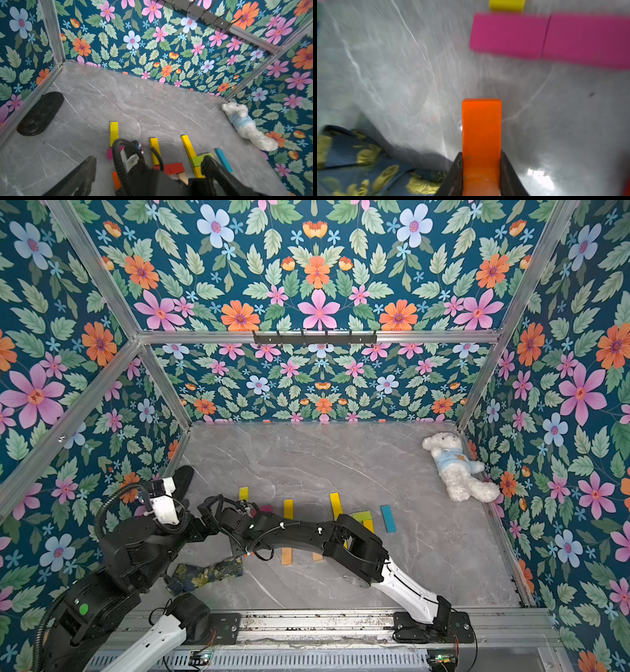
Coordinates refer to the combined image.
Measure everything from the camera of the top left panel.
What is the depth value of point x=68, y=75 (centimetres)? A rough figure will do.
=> Depth: 51 cm.
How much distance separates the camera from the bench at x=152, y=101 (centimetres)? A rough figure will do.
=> Its depth is about 59 cm.
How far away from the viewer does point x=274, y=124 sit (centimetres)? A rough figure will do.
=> Roughly 64 cm from the viewpoint.
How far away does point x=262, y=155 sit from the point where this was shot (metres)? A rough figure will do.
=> Close to 0.61 m.
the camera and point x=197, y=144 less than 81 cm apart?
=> Yes.
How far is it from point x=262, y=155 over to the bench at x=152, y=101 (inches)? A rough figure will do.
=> It's about 27 in.
